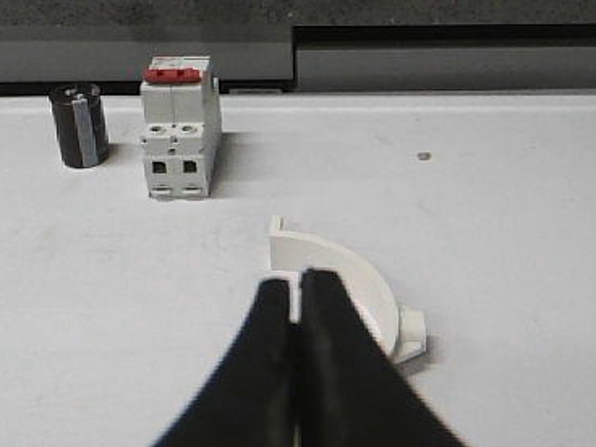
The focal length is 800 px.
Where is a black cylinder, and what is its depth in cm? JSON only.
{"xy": [78, 112], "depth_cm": 47.8}
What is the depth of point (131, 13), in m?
0.546
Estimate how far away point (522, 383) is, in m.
0.337
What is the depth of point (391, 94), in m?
0.578
